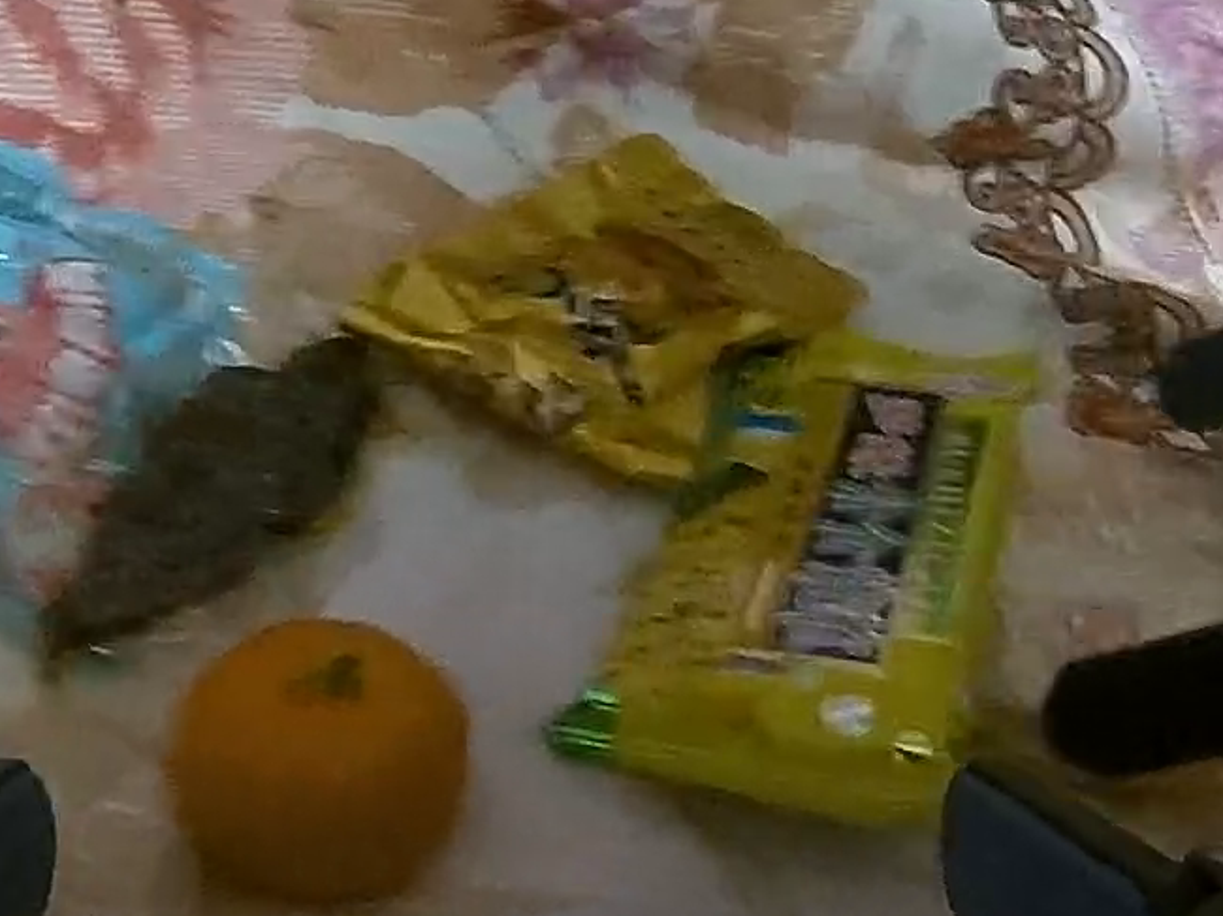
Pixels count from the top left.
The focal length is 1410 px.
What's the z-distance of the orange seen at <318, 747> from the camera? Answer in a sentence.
The camera sees the orange seen at <318, 747> at a depth of 16 centimetres.
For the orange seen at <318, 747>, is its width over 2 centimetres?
yes
